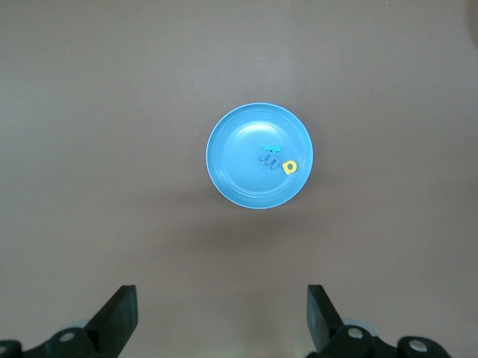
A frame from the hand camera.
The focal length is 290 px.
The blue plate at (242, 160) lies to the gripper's right.
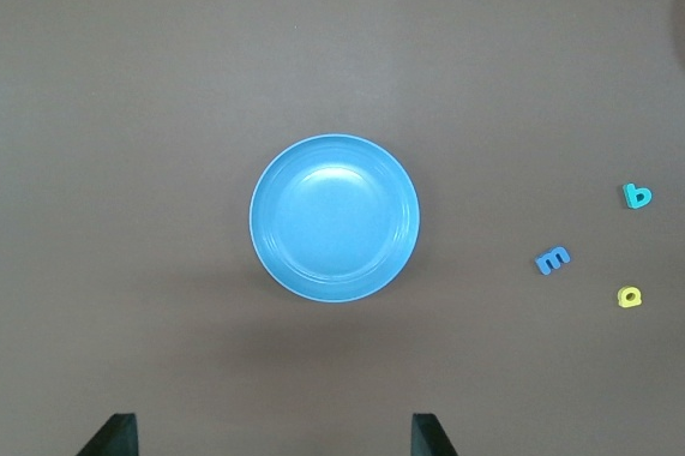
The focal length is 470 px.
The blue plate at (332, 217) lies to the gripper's right.
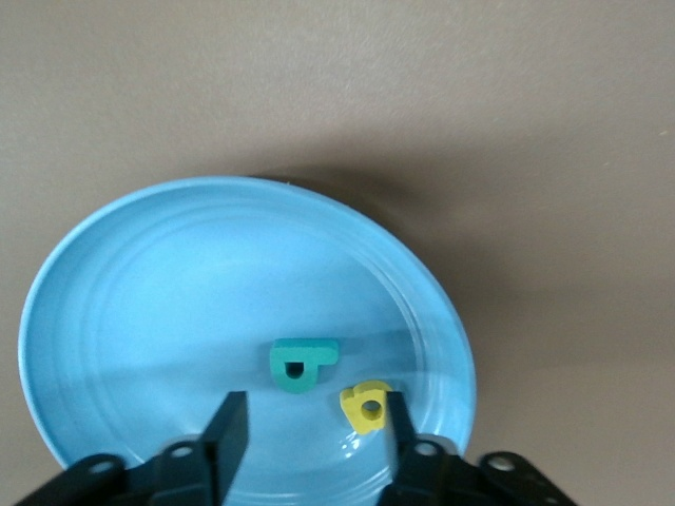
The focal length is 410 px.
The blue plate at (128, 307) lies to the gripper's left.
